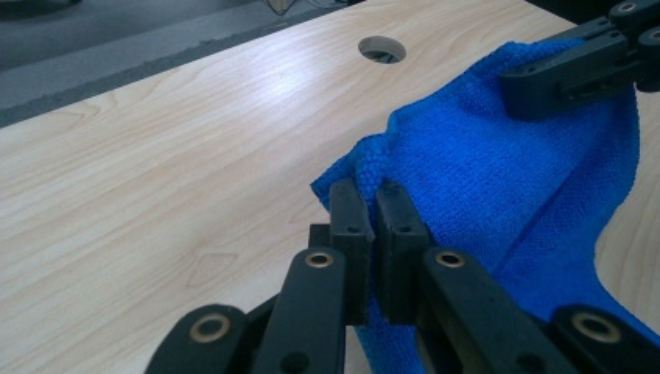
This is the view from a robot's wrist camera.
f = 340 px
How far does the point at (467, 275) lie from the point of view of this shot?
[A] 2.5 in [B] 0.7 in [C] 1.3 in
[A]

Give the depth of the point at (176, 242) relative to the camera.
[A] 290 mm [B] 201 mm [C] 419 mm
[B]

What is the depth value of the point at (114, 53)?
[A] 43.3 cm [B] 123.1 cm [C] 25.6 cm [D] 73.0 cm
[B]

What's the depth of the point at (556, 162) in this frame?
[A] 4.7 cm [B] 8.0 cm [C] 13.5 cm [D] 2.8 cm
[C]

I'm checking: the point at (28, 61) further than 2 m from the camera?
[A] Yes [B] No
[B]

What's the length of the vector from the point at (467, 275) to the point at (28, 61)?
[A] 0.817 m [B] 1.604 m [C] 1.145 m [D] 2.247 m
[B]

